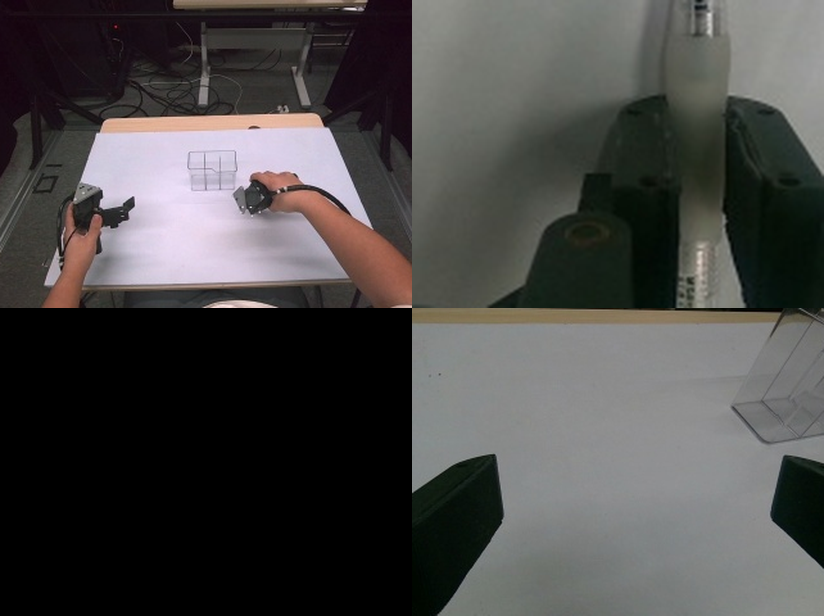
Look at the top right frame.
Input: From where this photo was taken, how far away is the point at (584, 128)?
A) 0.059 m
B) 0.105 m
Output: B) 0.105 m
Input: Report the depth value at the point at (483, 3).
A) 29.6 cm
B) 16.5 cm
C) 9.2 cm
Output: C) 9.2 cm
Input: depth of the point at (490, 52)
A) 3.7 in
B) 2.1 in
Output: A) 3.7 in
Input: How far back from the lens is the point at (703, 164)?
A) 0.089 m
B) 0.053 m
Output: A) 0.089 m
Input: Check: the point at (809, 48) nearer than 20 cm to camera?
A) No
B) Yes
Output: B) Yes
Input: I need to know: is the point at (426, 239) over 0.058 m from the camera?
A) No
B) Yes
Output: B) Yes
